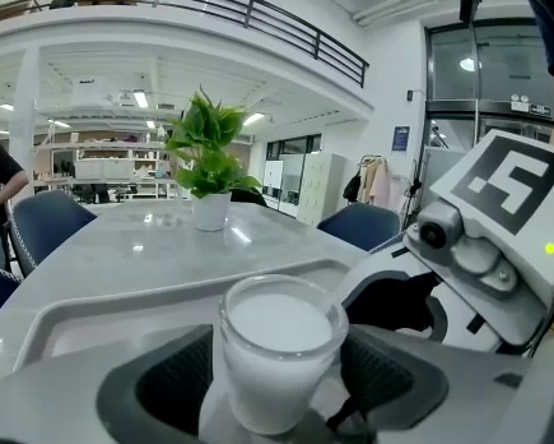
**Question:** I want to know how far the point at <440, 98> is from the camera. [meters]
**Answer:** About 2.56 meters from the camera.

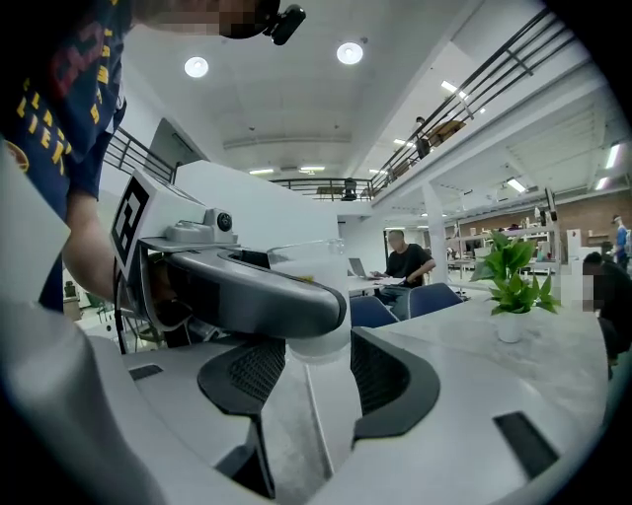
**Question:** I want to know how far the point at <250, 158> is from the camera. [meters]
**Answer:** About 6.04 meters from the camera.

